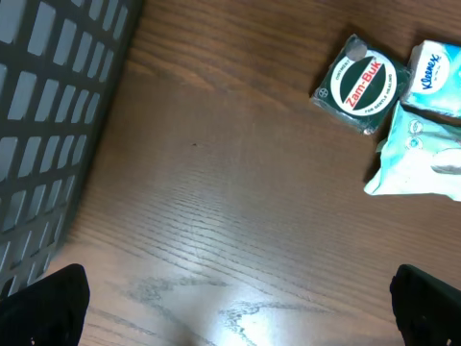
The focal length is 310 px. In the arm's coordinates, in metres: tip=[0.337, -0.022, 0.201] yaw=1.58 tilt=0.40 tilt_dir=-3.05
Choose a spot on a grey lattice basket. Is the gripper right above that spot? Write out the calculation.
Grey lattice basket: at (13, 125)
Going straight down, the gripper lands at: (243, 195)
Offset right in the picture ≈ -0.121 m
Offset up in the picture ≈ 0.054 m
Picture right, in the arm's axes = (cos(yaw), sin(yaw)) = (cos(1.58), sin(1.58)) = (-0.009, 1.000)
Picture up, in the arm's axes = (-sin(yaw), cos(yaw)) = (-1.000, -0.009)
Move = offset right × picture right + offset up × picture up = -0.121 × (-0.009, 1.000) + 0.054 × (-1.000, -0.009) = (-0.053, -0.121) m
Target = tip + move = (0.337, -0.022) + (-0.053, -0.121) = (0.284, -0.143) m
Distance to move = √((-0.053)² + (-0.121)²) = 0.132 m
Lined up (within 0.02 m)? 0.132 ≥ 0.02, so no
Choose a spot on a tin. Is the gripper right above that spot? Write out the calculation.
Tin: at (361, 85)
Going straight down, the gripper lands at: (243, 195)
Offset right in the picture ≈ 0.101 m
Offset up in the picture ≈ 0.100 m
Picture right, in the arm's axes = (cos(yaw), sin(yaw)) = (cos(1.58), sin(1.58)) = (-0.009, 1.000)
Picture up, in the arm's axes = (-sin(yaw), cos(yaw)) = (-1.000, -0.009)
Move = offset right × picture right + offset up × picture up = 0.101 × (-0.009, 1.000) + 0.100 × (-1.000, -0.009) = (-0.101, 0.100) m
Target = tip + move = (0.337, -0.022) + (-0.101, 0.100) = (0.236, 0.078) m
Distance to move = √((-0.101)² + 0.100²) = 0.142 m
Lined up (within 0.02 m)? 0.142 ≥ 0.02, so no
